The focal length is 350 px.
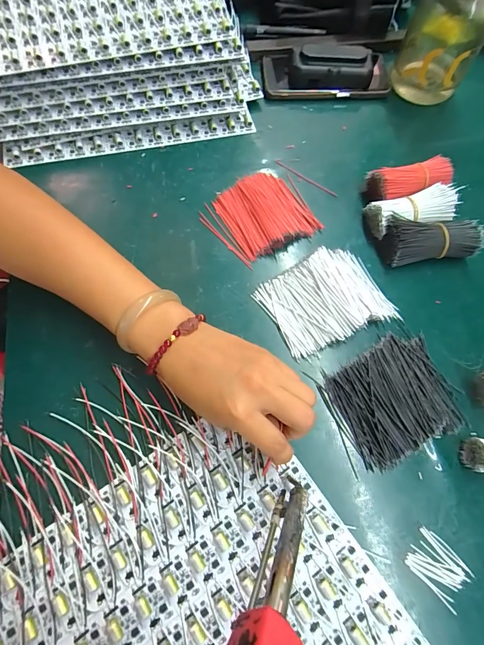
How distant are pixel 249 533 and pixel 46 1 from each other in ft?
1.93

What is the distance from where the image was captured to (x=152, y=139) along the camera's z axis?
413mm

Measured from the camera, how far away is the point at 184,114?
16.09 inches

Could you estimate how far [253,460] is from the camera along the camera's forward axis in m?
0.29

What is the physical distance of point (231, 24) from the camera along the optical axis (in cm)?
40.7

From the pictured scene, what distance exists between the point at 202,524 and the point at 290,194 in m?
0.33

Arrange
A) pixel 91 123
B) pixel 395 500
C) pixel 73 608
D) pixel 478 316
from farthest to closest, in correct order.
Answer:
1. pixel 91 123
2. pixel 478 316
3. pixel 395 500
4. pixel 73 608

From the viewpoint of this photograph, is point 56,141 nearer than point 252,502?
No

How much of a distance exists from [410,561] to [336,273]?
0.25 m

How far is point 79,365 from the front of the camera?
31.2 centimetres

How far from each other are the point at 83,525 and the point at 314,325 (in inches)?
9.93

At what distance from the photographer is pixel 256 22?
482mm

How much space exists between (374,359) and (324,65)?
372 mm

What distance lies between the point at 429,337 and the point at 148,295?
268mm

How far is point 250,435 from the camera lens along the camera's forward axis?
24.0cm

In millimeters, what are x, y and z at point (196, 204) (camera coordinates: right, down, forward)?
(-51, -131, 386)

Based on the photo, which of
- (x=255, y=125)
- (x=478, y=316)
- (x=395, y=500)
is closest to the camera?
(x=395, y=500)

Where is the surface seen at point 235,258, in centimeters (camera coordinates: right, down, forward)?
(-0.7, -6.7, 36.2)

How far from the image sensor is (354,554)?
10.55 inches

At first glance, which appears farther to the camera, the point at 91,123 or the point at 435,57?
the point at 435,57

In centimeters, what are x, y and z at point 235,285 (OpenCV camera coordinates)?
(-0.6, -3.7, 35.0)

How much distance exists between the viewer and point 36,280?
11.60 inches

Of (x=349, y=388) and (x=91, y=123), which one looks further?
(x=91, y=123)
